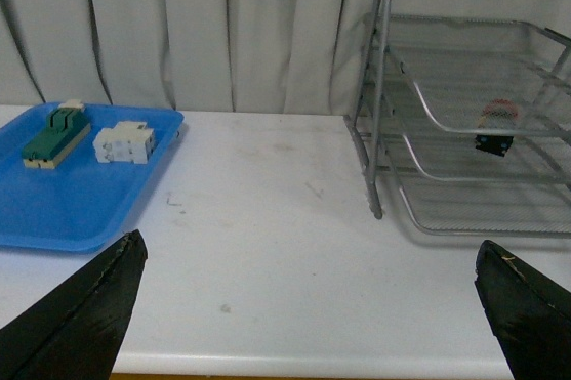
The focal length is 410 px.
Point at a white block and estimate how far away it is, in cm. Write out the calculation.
Location: (125, 143)
Edge pixels: (94, 140), (154, 143)
Size in pixels = sqrt((154 - 94)^2 + (143 - 140)^2) = 60 px
True size ≈ 8.1 cm
Distance from the camera = focal length * true size / size in pixels = 410 * 8.1 / 60 = 55.4 cm
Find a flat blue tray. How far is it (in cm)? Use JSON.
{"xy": [1, 207], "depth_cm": 50.0}
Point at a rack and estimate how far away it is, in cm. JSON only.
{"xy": [379, 94], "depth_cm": 49.8}
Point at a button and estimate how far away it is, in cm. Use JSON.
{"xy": [493, 129], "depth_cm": 37.6}
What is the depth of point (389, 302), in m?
0.397
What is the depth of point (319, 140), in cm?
66.5
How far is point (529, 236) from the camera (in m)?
0.477
